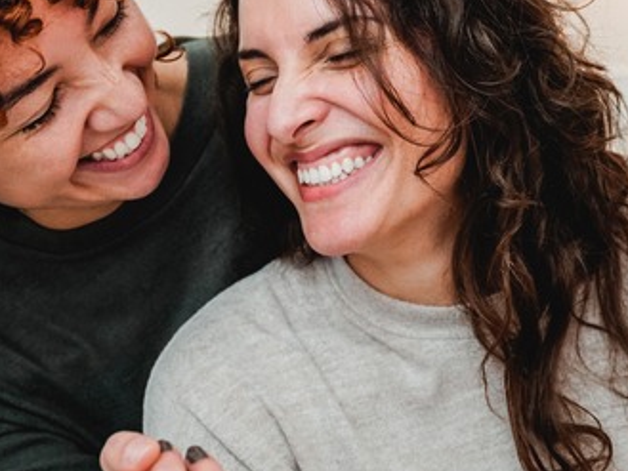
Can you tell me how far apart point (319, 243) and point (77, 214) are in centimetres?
35

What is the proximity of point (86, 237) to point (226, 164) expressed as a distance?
7.2 inches

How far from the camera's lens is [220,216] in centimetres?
149

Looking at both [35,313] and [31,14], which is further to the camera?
[35,313]

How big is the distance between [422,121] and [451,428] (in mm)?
280

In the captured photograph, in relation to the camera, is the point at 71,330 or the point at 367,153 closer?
the point at 367,153

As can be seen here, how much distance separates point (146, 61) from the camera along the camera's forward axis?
4.40ft

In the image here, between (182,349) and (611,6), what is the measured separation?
1.75 m

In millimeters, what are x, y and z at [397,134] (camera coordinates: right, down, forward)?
(72, -87, 1169)

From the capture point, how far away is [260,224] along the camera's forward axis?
4.63 feet

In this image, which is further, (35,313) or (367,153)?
(35,313)

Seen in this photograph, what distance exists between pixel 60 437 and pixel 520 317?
50 cm

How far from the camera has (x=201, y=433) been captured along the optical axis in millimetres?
1189

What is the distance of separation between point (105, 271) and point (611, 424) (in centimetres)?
54

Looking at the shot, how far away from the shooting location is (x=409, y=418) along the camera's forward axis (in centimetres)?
123

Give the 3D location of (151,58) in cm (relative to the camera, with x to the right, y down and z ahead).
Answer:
(-16, -18, 136)

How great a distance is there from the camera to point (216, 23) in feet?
4.55

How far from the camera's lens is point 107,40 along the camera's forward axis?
1.30 metres

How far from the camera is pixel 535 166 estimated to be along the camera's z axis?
1271mm

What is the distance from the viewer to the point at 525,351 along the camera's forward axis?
4.09ft

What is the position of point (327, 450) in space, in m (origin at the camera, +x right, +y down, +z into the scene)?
(0.01, 0.19, 1.20)
